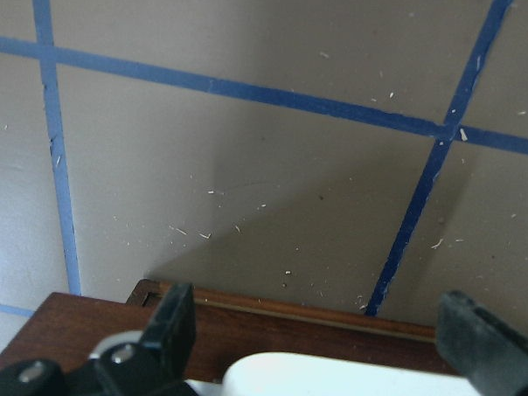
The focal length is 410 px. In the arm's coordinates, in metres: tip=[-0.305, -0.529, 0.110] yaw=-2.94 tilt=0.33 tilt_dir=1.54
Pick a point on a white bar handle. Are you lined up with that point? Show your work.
White bar handle: at (350, 374)
Spot straight below the gripper: (321, 157)
Offset right in the picture ≈ 0.017 m
Offset up in the picture ≈ -0.048 m
Picture right, in the arm's axes = (cos(yaw), sin(yaw)) = (cos(-2.94), sin(-2.94)) = (-0.980, -0.200)
Picture up, in the arm's axes = (-sin(yaw), cos(yaw)) = (0.200, -0.980)
Move = offset right * picture right + offset up * picture up = 0.017 * (-0.980, -0.200) + (-0.048) * (0.200, -0.980) = (-0.026, 0.044) m
Goal = tip + move = (-0.305, -0.529) + (-0.026, 0.044) = (-0.331, -0.485) m
Distance to move = sqrt((-0.026)^2 + 0.044^2) = 0.051 m
Lined up (within 0.02 m)? 0.051 >= 0.02, so no
